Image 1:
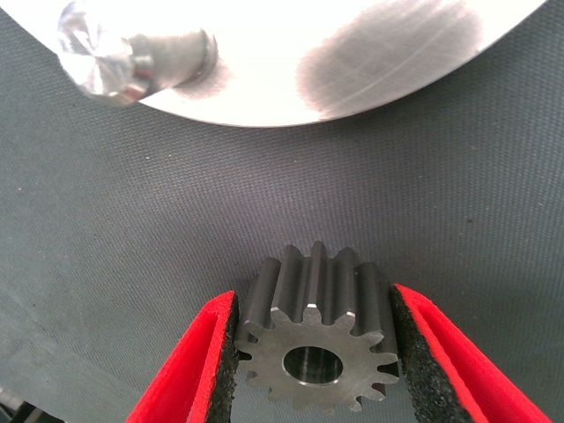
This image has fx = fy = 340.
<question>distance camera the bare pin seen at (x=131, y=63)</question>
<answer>49 mm</answer>
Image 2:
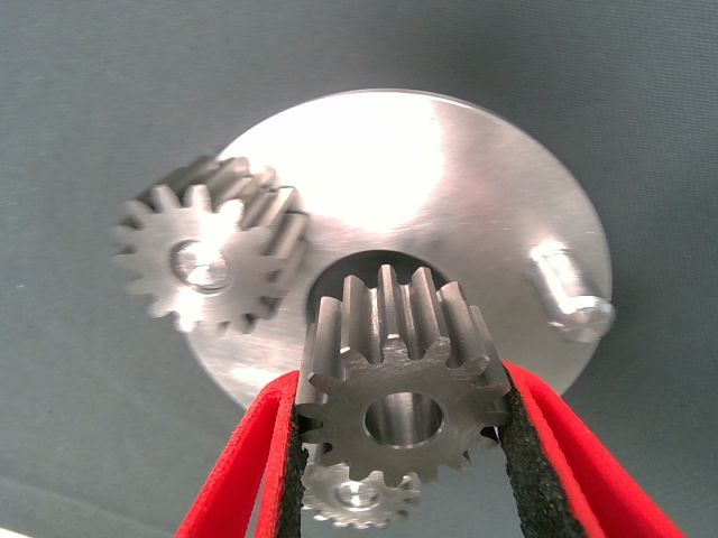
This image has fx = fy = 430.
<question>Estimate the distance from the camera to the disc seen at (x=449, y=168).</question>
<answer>117 mm</answer>
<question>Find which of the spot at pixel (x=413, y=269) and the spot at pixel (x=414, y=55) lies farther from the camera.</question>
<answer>the spot at pixel (x=413, y=269)</answer>
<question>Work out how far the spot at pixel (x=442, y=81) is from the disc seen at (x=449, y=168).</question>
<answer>23 mm</answer>
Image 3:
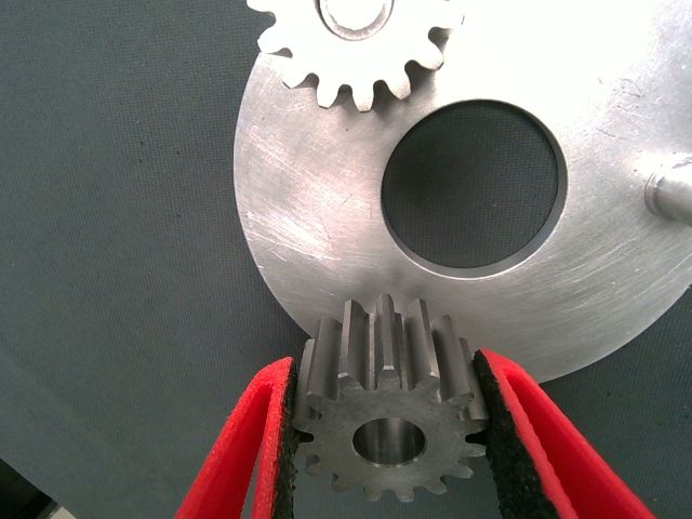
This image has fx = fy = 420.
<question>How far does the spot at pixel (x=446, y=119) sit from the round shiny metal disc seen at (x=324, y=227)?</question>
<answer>47 mm</answer>
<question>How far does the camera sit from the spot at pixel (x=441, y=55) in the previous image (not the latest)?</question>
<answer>111 mm</answer>
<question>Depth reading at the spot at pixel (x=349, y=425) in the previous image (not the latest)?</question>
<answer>84 mm</answer>
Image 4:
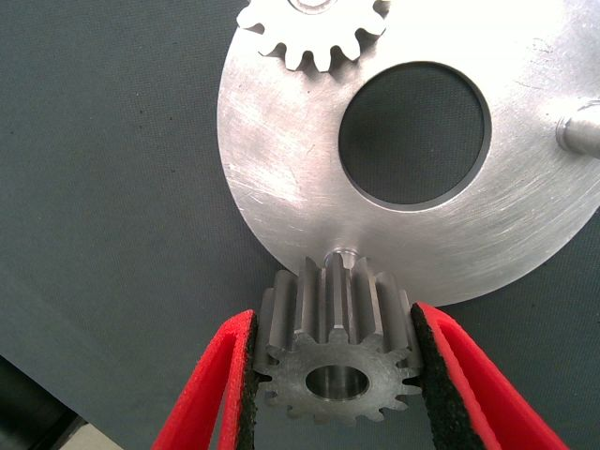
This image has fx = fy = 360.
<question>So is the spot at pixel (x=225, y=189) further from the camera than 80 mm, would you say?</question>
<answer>yes</answer>
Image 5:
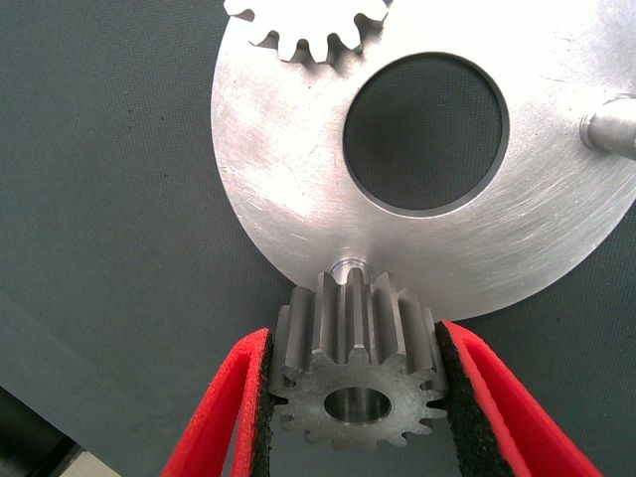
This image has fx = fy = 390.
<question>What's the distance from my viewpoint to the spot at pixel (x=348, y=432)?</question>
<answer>96 mm</answer>
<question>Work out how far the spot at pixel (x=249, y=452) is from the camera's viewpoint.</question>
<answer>62 mm</answer>
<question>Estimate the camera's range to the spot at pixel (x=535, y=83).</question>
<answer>111 mm</answer>
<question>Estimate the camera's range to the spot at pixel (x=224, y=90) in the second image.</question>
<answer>119 mm</answer>
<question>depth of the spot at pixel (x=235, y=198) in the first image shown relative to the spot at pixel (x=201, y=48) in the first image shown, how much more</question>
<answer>32 mm</answer>
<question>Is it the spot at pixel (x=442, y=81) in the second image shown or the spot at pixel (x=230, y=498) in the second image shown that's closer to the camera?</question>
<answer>the spot at pixel (x=230, y=498) in the second image shown</answer>
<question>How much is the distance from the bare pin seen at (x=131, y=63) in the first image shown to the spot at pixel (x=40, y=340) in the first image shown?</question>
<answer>144 mm</answer>
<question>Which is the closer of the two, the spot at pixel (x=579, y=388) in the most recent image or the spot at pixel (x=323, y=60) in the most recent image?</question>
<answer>the spot at pixel (x=323, y=60) in the most recent image</answer>
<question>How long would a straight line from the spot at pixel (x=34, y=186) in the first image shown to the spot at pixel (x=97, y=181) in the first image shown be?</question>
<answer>22 mm</answer>
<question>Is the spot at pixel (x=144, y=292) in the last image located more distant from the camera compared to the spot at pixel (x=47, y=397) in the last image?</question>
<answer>no</answer>
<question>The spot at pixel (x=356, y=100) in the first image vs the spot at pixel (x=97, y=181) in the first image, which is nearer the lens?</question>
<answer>the spot at pixel (x=356, y=100) in the first image</answer>
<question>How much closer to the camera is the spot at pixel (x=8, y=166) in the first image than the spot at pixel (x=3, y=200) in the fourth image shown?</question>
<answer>63 mm</answer>
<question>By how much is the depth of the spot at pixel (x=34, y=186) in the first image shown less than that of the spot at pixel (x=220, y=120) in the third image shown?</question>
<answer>23 mm</answer>
